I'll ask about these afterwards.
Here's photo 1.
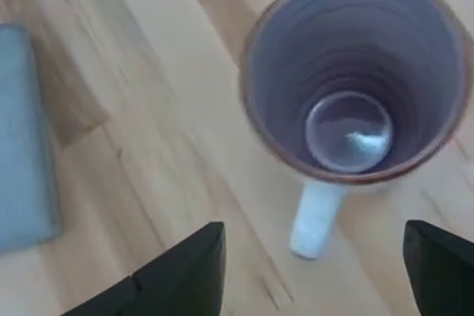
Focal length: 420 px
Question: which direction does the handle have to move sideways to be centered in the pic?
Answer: left

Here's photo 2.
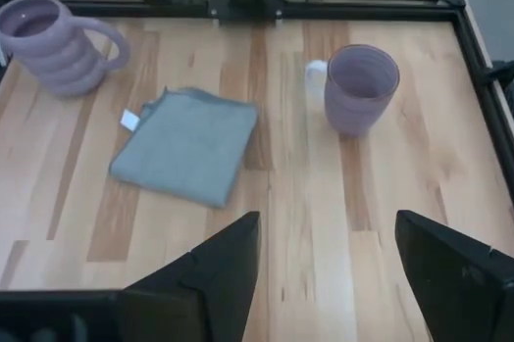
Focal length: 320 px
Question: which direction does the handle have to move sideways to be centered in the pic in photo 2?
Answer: right

